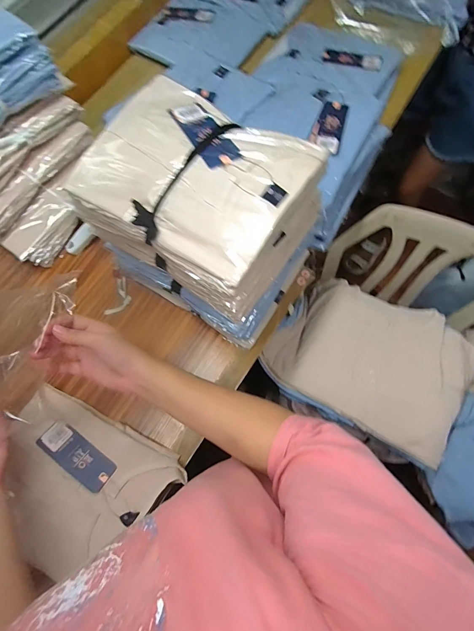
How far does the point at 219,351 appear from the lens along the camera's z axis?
573 millimetres

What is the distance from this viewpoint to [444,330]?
0.81 m

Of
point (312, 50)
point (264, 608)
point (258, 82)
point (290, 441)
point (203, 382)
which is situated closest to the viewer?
point (264, 608)

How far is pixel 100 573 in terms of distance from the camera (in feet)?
0.88

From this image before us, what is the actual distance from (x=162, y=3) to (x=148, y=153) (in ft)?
2.37

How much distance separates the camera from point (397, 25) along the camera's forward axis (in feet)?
2.53

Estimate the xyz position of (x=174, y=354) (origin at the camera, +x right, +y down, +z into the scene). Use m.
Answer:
(-0.109, 0.068, 0.578)

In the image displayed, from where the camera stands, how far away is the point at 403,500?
23.6cm

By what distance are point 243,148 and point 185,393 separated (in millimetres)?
295

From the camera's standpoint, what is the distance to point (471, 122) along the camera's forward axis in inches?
35.55

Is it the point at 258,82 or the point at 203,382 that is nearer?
the point at 203,382

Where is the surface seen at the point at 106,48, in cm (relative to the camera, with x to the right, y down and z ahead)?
(-29.2, -59.7, 74.2)

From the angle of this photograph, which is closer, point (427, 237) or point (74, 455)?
point (74, 455)

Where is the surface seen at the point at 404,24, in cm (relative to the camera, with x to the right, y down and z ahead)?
(38.5, -67.2, 76.6)

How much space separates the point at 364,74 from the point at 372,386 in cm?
66.3

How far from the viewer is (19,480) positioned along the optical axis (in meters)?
0.49

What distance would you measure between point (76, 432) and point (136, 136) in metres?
0.43

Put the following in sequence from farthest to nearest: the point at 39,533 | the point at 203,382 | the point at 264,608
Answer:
the point at 39,533
the point at 203,382
the point at 264,608

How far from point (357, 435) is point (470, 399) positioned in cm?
37.0

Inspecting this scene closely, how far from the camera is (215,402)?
38.8 cm

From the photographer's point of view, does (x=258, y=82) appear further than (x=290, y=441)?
Yes

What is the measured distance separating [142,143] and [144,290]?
0.28 m

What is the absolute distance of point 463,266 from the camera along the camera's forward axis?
1.35 m
